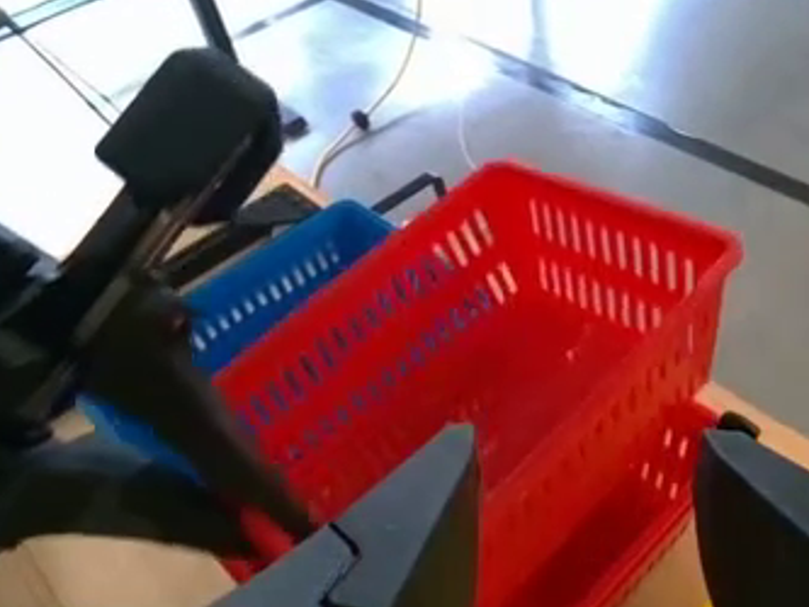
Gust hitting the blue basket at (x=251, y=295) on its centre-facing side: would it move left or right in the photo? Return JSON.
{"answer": "left"}
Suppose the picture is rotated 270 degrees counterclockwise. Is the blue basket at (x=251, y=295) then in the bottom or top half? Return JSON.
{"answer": "top"}
